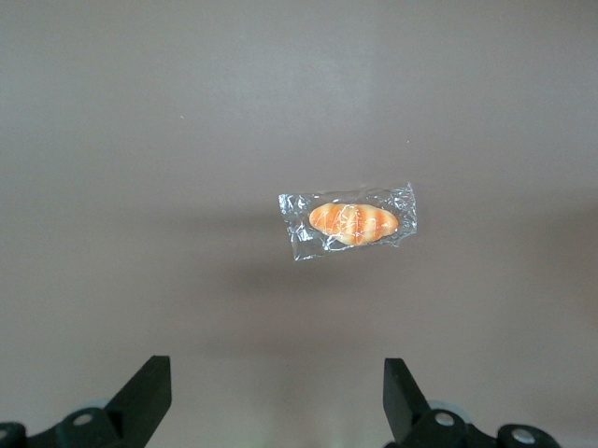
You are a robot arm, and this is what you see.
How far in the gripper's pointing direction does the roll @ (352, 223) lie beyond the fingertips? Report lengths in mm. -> 376
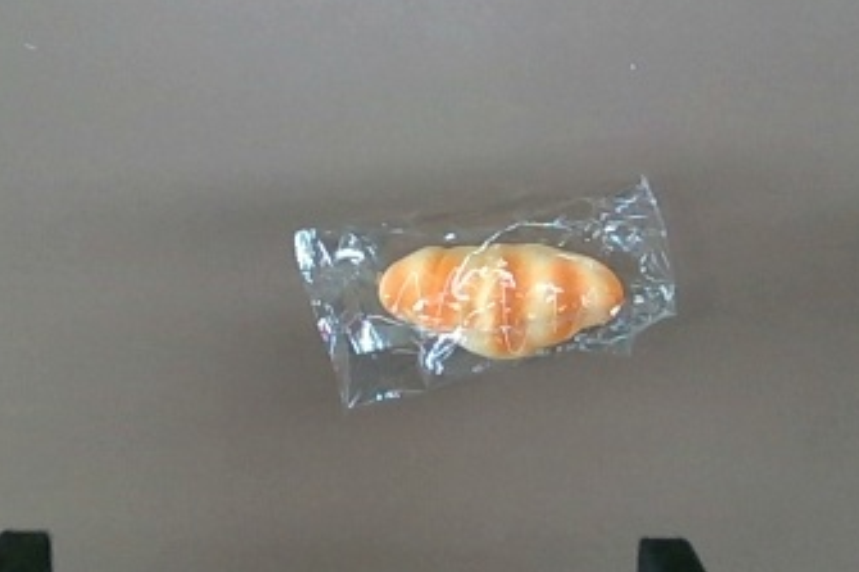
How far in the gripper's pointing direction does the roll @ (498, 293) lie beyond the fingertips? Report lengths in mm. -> 367
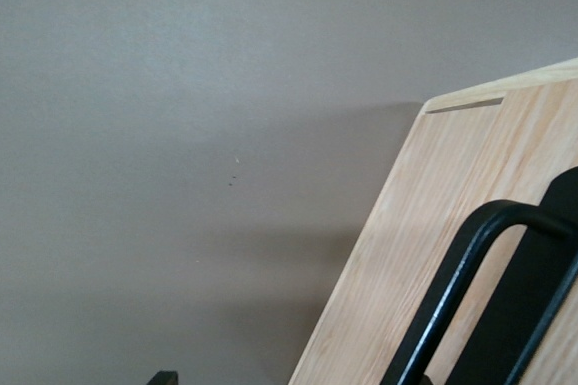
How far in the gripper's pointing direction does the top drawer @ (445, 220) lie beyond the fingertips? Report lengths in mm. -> 82
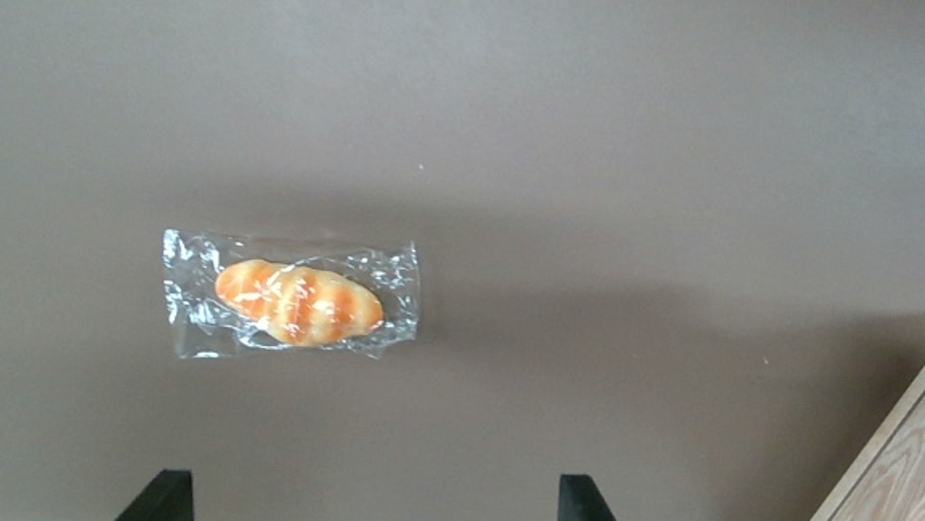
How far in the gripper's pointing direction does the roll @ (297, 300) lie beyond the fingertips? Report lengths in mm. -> 319
